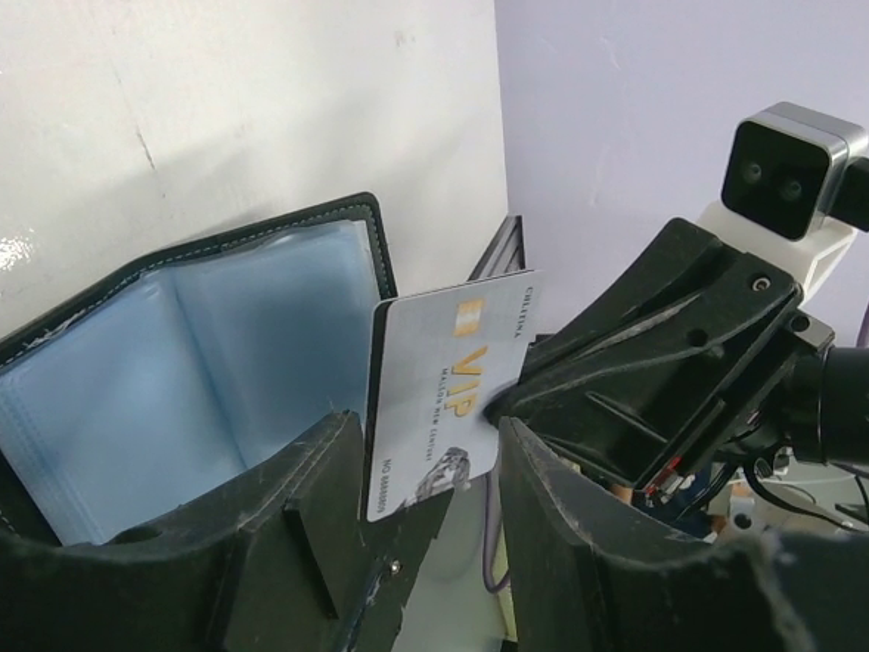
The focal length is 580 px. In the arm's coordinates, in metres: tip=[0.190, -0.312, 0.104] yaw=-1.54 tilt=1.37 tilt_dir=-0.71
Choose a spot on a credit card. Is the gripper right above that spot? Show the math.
Credit card: pixel (447, 368)
Going straight down, the gripper lands at: (150, 402)
Error right in the picture ≈ 0.023 m
Error up in the picture ≈ 0.011 m
Picture right, in the arm's axes = (cos(yaw), sin(yaw)) = (cos(-1.54), sin(-1.54)) = (0.031, -1.000)
Picture up, in the arm's axes = (-sin(yaw), cos(yaw)) = (1.000, 0.031)
Move = error right · picture right + error up · picture up = 0.023 · (0.031, -1.000) + 0.011 · (1.000, 0.031) = (0.012, -0.023) m
Target = tip + move = (0.190, -0.312) + (0.012, -0.023) = (0.202, -0.335) m
Distance to move = √(0.012² + (-0.023)²) = 0.026 m
Lined up (within 0.02 m)? 0.026 ≥ 0.02, so no
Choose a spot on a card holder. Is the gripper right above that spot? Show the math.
Card holder: pixel (189, 368)
Going straight down, the gripper lands at: (150, 402)
Error right in the picture ≈ 0.015 m
Error up in the picture ≈ 0.010 m
Picture right, in the arm's axes = (cos(yaw), sin(yaw)) = (cos(-1.54), sin(-1.54)) = (0.031, -1.000)
Picture up, in the arm's axes = (-sin(yaw), cos(yaw)) = (1.000, 0.031)
Move = error right · picture right + error up · picture up = 0.015 · (0.031, -1.000) + 0.010 · (1.000, 0.031) = (0.010, -0.015) m
Target = tip + move = (0.190, -0.312) + (0.010, -0.015) = (0.200, -0.327) m
Distance to move = √(0.010² + (-0.015)²) = 0.018 m
Lined up (within 0.02 m)? 0.018 < 0.02, so yes
